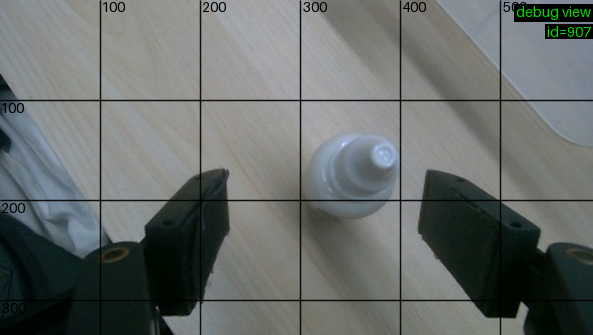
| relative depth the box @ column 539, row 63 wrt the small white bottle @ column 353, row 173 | 84 millimetres |
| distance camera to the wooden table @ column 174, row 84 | 160 millimetres |
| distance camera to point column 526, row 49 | 168 millimetres |
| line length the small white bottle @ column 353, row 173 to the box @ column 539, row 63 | 157 millimetres |
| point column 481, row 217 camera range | 72 millimetres |
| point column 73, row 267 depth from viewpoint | 210 millimetres |
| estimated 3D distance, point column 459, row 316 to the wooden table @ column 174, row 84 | 186 millimetres |
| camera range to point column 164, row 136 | 156 millimetres |
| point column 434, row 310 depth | 147 millimetres |
